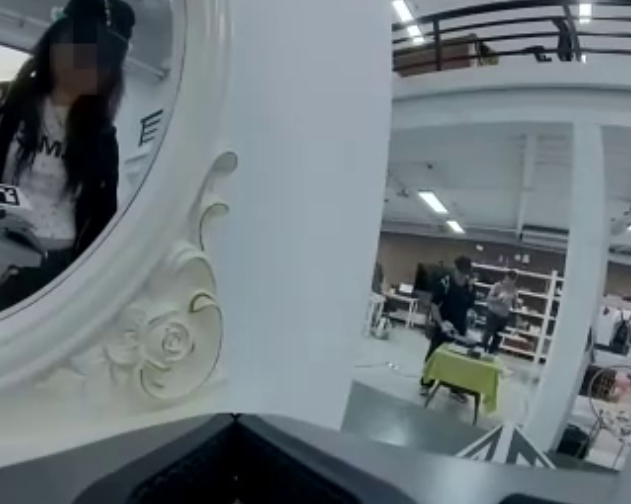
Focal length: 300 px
[request] The spot at pixel [333, 40] closer than 9.2 in to the lens?
[reply] No
[request] Using depth, how far is the spot at pixel [390, 248] from the spot at pixel [153, 180]? In inches, please.
[reply] 222 in or so.
[request] how far the spot at pixel [281, 384] from the spot at pixel [271, 315]
In inches, please.
[reply] Around 6 in, point to point.
[request] What's the camera depth reading for the spot at pixel [281, 384]? In inches, please.
[reply] I'd say 20 in.
[request] Which object lies further away from the lens, the spot at pixel [153, 180] or the spot at pixel [319, 14]?
[reply] It's the spot at pixel [319, 14].
[request] Find out if the spot at pixel [390, 248] is farther than 100 in from the camera
[reply] Yes
